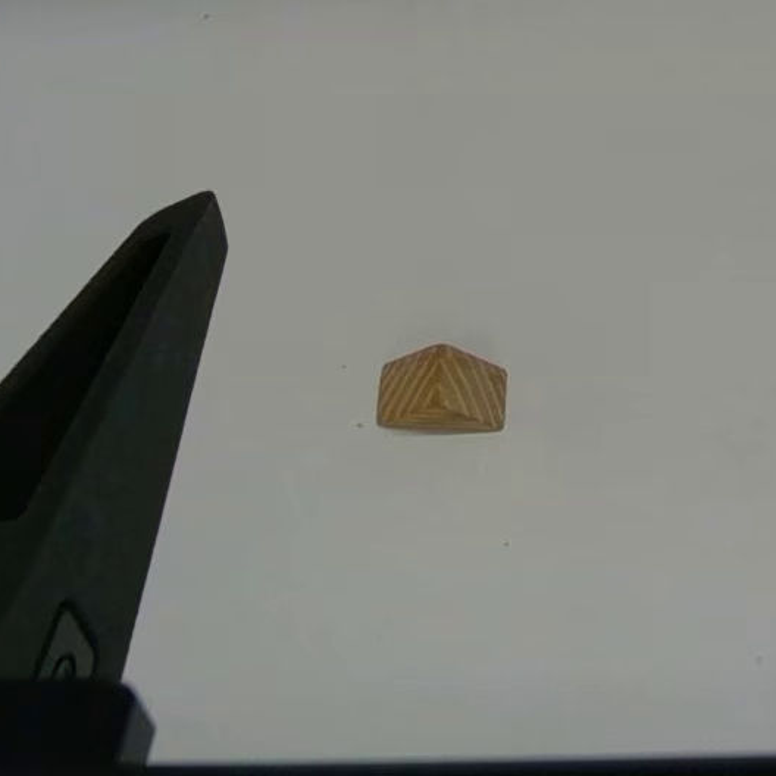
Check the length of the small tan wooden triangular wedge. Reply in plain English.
Tip to tip, the small tan wooden triangular wedge measures about 1.9 inches.
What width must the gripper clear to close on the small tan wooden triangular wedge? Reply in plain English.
To fit around the small tan wooden triangular wedge, the fingers should spread 1.3 inches.
